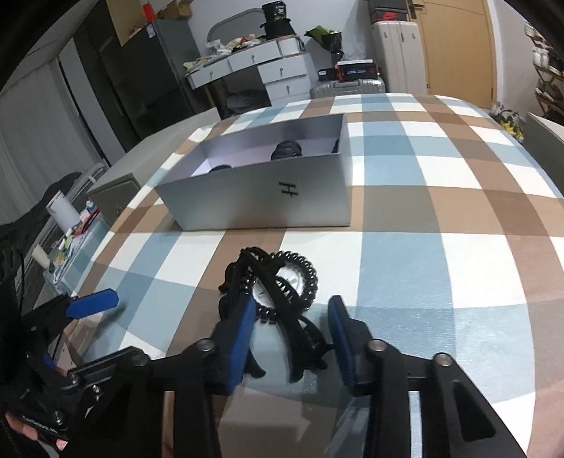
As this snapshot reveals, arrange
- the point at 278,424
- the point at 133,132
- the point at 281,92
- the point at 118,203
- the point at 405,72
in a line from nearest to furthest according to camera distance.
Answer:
the point at 278,424 → the point at 118,203 → the point at 405,72 → the point at 281,92 → the point at 133,132

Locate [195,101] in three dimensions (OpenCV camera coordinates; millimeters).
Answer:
(-778, -1137, 1700)

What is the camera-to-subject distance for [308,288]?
13.9 cm

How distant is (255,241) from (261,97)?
1.927 meters

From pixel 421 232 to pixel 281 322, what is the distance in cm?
12.2

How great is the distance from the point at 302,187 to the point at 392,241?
77 millimetres

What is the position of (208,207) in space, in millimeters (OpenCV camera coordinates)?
(-68, -21, 203)

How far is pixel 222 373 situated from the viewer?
65mm

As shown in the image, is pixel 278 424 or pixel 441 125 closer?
pixel 278 424

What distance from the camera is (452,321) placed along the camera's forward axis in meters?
0.098

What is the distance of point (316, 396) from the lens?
0.316ft

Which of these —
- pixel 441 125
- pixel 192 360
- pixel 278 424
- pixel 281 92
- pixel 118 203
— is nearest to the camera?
pixel 192 360

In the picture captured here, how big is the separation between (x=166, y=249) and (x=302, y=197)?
164 mm

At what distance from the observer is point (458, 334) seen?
9.1cm

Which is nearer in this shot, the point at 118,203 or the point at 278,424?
the point at 278,424

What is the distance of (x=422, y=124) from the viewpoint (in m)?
0.284

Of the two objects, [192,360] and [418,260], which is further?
[418,260]

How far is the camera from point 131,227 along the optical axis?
30.8 centimetres

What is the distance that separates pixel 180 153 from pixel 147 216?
0.786ft

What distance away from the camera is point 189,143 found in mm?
516

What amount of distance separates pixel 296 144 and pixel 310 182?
0.082 meters

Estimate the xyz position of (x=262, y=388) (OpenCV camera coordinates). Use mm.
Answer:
(-12, 90, 107)

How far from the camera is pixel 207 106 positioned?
1834 mm
